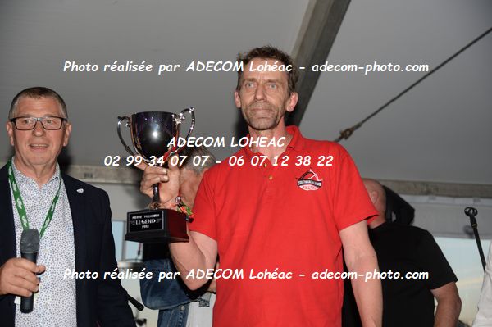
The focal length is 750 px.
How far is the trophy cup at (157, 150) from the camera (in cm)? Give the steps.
Edges: (155, 111), (163, 243)
Physical size across the view ~ 34.9 cm
Apparent size = sqrt((163 - 155)**2 + (243 - 111)**2) = 132 px
Distance = focal length * physical size / apparent size = 750 * 34.9 / 132 = 198.3 cm
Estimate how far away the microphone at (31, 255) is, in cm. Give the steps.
Edges: (29, 228), (29, 312)
Physical size across the view ~ 22.4 cm
Apparent size = 312 - 228 = 84 px
Distance = focal length * physical size / apparent size = 750 * 22.4 / 84 = 200.0 cm
